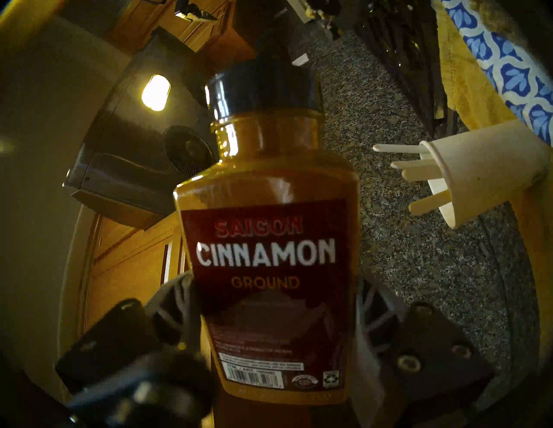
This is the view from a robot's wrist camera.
Estimate how far from the lens the point at (287, 341) is.

About 8.9 centimeters.

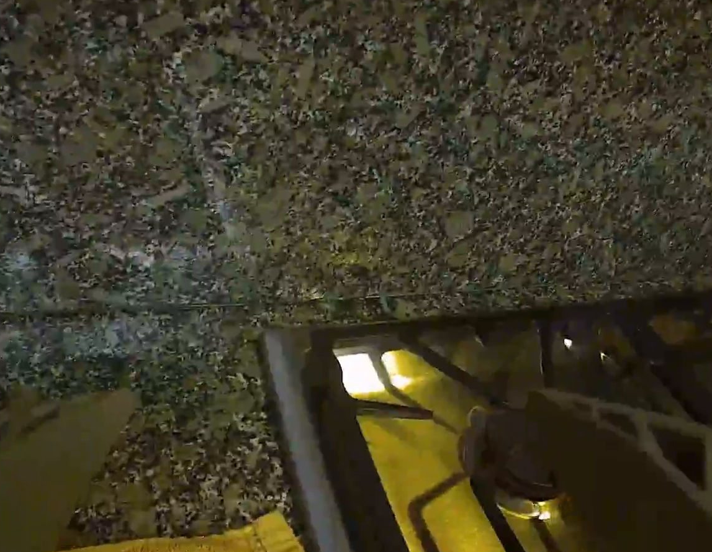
Estimate how far from the lens the point at (218, 490) is.

About 35.9 centimeters.

